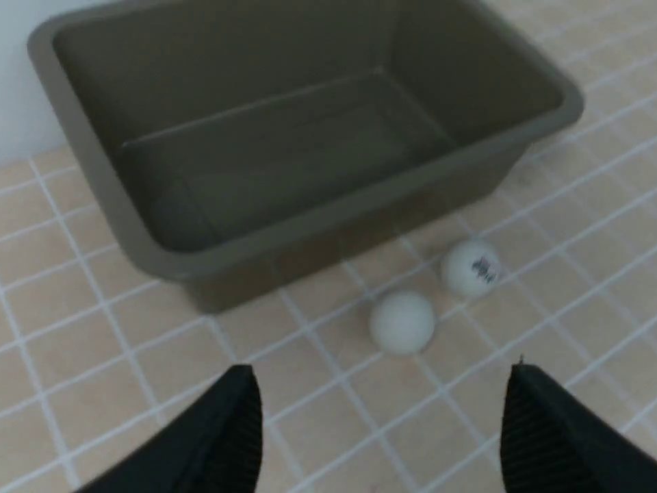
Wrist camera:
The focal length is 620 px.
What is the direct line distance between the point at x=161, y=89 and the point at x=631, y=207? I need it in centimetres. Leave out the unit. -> 38.4
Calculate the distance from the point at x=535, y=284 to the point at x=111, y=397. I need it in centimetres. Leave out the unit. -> 28.9
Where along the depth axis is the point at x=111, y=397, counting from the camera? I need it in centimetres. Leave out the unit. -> 35.4
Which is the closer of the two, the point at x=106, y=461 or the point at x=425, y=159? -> point at x=106, y=461
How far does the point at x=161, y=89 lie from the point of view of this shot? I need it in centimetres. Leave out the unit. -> 45.5
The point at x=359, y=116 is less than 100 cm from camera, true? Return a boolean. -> True
